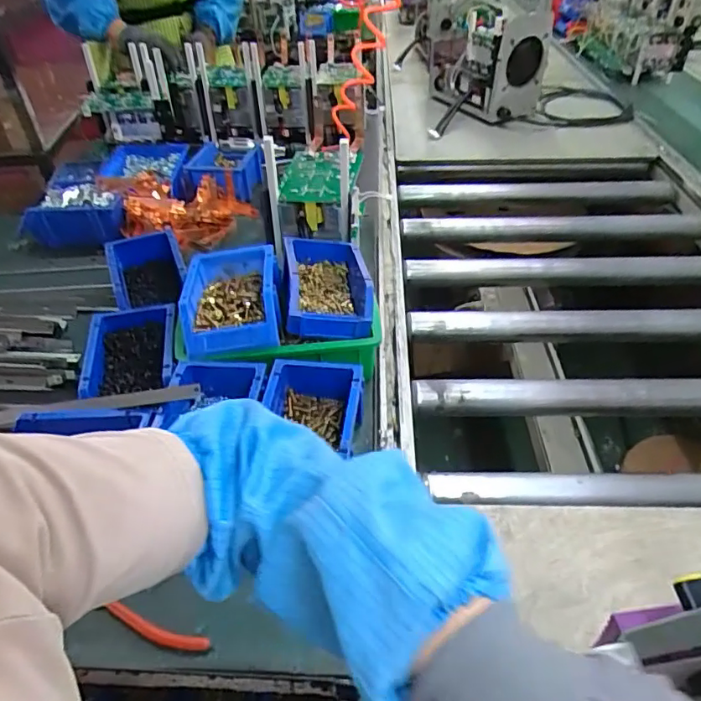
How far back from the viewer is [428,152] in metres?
1.301

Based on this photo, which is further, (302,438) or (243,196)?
(243,196)

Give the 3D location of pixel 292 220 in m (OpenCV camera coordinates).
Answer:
(-0.087, -0.194, 0.787)

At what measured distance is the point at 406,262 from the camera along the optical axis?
3.066 feet

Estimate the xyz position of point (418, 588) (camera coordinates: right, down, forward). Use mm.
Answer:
(28, 98, 218)

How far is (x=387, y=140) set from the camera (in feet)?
4.226

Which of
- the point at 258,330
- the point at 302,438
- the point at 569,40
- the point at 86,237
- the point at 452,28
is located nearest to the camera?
the point at 302,438

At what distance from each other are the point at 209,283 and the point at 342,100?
74.0cm

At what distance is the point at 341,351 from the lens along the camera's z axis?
619mm

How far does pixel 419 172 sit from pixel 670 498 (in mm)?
967

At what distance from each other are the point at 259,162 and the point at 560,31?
1.465 m

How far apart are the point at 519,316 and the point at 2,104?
1.886 m

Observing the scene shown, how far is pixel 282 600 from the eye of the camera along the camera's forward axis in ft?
0.902

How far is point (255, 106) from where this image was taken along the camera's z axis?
1.256m

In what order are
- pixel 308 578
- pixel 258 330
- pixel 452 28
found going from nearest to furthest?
pixel 308 578 → pixel 258 330 → pixel 452 28

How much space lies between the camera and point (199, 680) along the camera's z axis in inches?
17.12

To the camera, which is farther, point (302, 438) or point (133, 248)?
point (133, 248)

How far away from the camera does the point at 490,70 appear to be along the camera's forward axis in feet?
4.341

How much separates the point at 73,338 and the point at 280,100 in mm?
819

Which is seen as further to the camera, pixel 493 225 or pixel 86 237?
pixel 493 225

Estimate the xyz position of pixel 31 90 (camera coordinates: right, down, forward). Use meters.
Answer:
(-1.044, -0.849, 1.729)

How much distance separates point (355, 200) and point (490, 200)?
0.487 metres

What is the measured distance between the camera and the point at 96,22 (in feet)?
4.071
